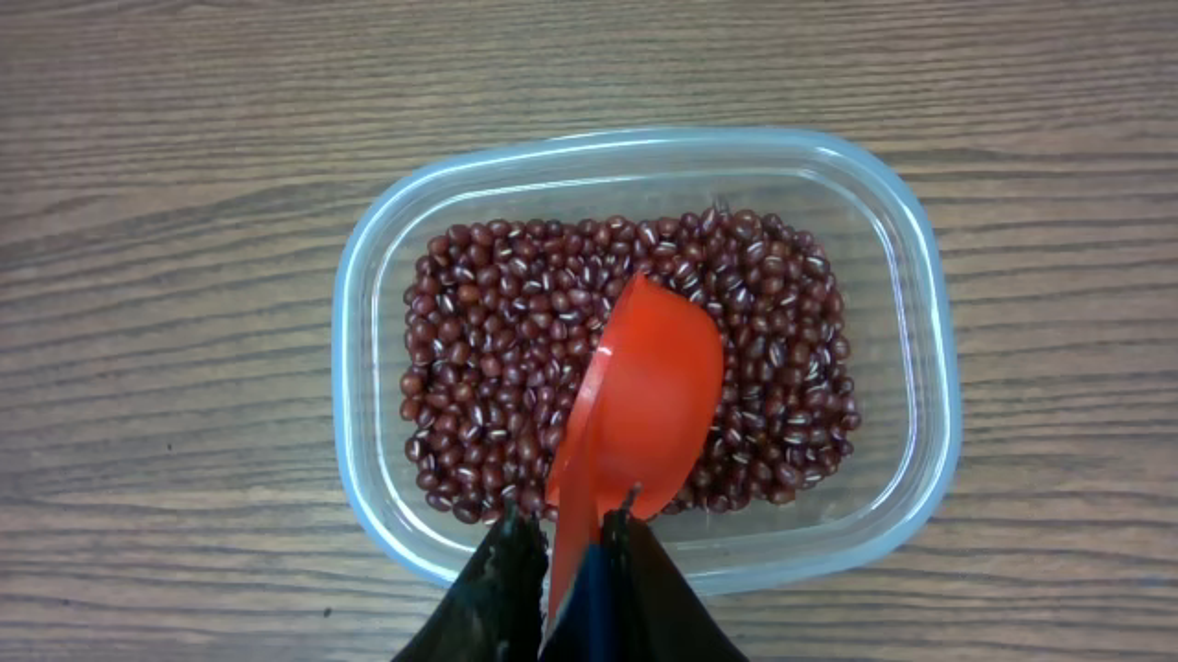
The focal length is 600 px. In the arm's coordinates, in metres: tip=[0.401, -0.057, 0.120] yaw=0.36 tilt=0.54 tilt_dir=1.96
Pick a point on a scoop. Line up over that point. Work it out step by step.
Scoop: pixel (648, 396)
Where the gripper would land: (582, 547)
Error right in the image ~ 0.014 m
Error up in the image ~ 0.025 m
Image right, in the arm's axes = (cos(yaw), sin(yaw)) = (cos(0.36), sin(0.36)) = (0.936, 0.352)
Image up, in the arm's axes = (-sin(yaw), cos(yaw)) = (-0.352, 0.936)
Move = error right * image right + error up * image up = 0.014 * (0.936, 0.352) + 0.025 * (-0.352, 0.936) = (0.004, 0.028) m
Target = tip + move = (0.401, -0.057) + (0.004, 0.028) = (0.405, -0.029) m
Distance to move = sqrt(0.004**2 + 0.028**2) = 0.028 m
Lined up before the move (within 0.02 m)? 0.028 >= 0.02, so no
